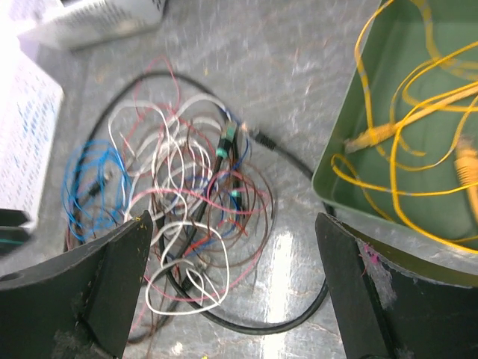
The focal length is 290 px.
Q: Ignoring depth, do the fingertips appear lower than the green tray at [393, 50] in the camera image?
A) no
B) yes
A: B
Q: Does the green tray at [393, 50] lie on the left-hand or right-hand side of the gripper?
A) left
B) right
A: B
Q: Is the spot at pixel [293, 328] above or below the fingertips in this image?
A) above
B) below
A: B
